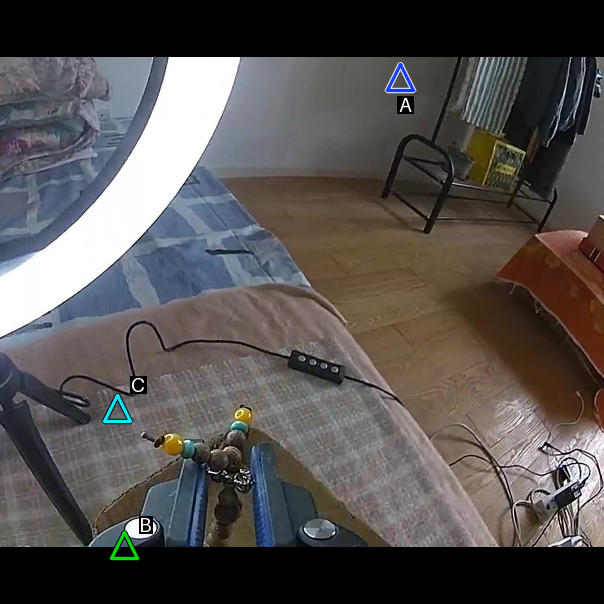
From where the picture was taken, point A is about 1721 mm away.
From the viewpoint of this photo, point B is 63 mm away.
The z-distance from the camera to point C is 356 mm.
